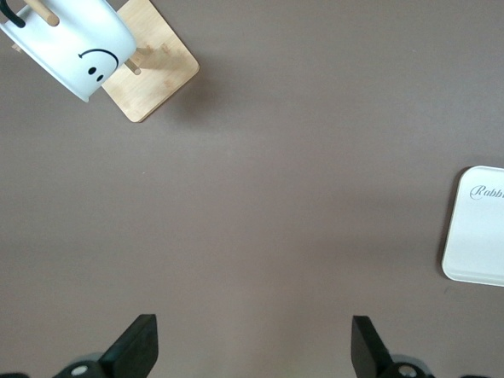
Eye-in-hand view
Question: Depth of the white cup near (x=82, y=50) from the viewer, in mm? No need to be exact.
Answer: ~309 millimeters.

Question: gripper to the white cup near (x=82, y=50): go left or go right?
Answer: Left.

Question: For the gripper to line up with the white cup near (x=82, y=50), what vertical move in the tool frame is needed, in mm? No need to be exact.
Answer: 197 millimeters up.

